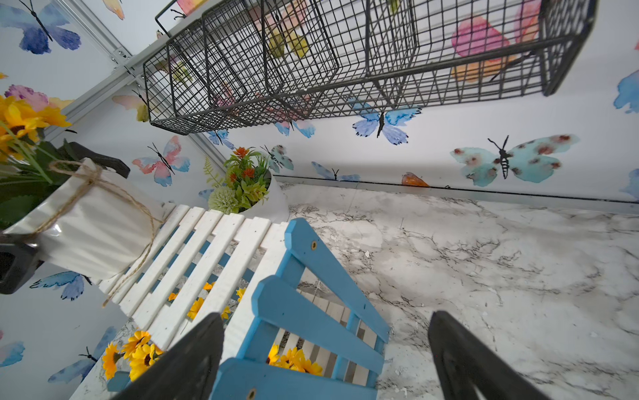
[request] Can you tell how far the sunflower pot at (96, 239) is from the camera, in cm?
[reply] The depth is 20.1 cm.
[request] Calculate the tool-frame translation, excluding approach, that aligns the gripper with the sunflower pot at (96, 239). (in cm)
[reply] It's 20.4 cm left and 3.2 cm down in the gripper's frame.
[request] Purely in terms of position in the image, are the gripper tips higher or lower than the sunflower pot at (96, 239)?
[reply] The gripper tips are lower in the image.
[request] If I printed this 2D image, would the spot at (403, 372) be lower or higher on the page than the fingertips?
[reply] The spot at (403, 372) is lower in the 2D image.
